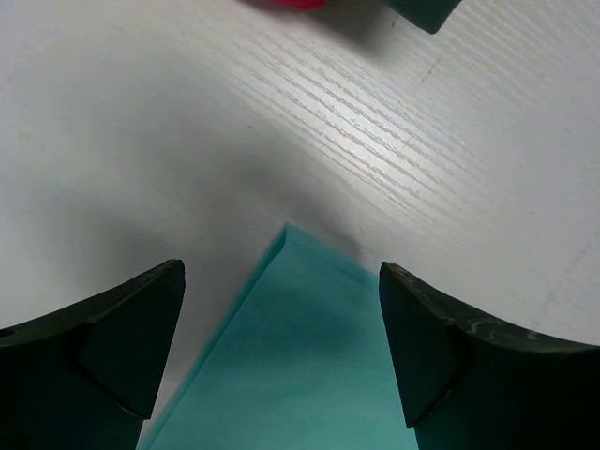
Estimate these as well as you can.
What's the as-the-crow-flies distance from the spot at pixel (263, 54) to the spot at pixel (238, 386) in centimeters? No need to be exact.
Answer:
16
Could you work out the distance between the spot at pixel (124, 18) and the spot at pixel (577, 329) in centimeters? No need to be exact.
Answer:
26
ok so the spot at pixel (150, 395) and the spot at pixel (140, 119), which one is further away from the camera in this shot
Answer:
spot at pixel (140, 119)
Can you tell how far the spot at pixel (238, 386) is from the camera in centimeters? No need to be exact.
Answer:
19
